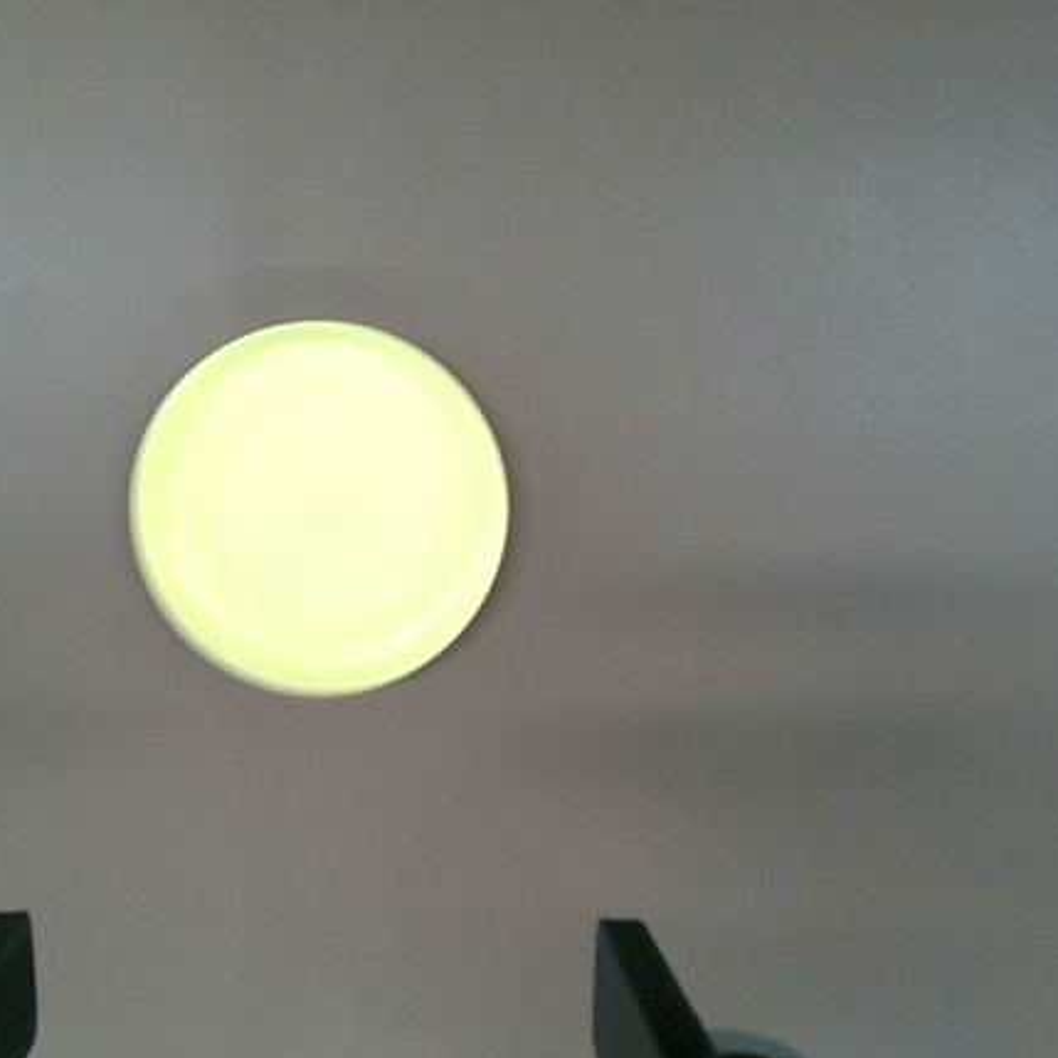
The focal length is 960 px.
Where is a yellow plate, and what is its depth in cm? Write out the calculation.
Location: (319, 487)
Edges: (131, 508), (506, 508)
Apparent size = 506 - 131 = 375 px
Actual size ≈ 18.7 cm
Depth = focal length · actual size / apparent size = 960 · 18.7 / 375 = 47.9 cm
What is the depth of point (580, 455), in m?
0.480
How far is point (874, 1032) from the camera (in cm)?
54.2
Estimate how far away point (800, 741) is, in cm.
50.6
